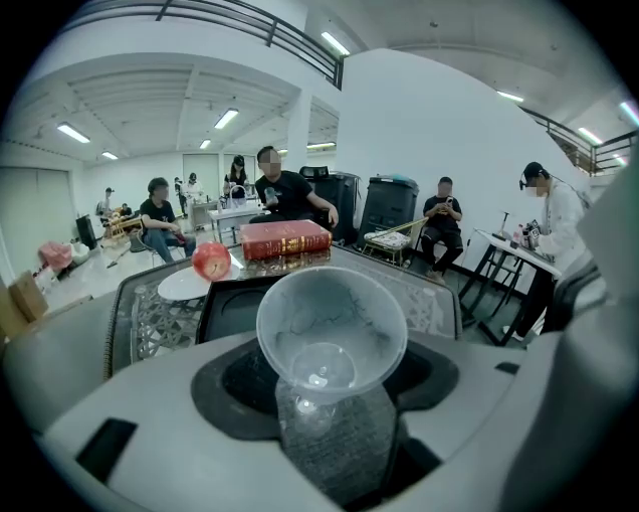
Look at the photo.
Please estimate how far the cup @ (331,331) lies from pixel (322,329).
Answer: 7 mm.
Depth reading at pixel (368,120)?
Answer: 1978 mm.
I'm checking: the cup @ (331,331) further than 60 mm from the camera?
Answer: Yes.
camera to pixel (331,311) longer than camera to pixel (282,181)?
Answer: No.
